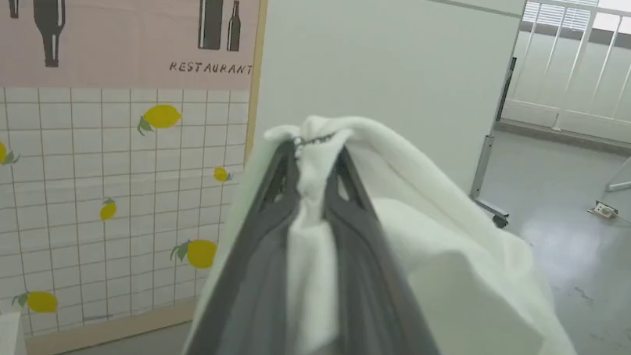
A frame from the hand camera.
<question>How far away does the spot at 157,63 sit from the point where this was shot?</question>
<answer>71 centimeters</answer>
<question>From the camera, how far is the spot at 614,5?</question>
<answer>295 centimeters</answer>
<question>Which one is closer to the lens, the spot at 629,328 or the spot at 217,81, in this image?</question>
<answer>the spot at 217,81</answer>
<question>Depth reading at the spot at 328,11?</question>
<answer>106 centimeters</answer>
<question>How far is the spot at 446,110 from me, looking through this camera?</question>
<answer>151 centimeters</answer>
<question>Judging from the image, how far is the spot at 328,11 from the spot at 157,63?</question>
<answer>55 centimeters</answer>
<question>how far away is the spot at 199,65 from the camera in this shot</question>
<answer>75 centimeters</answer>
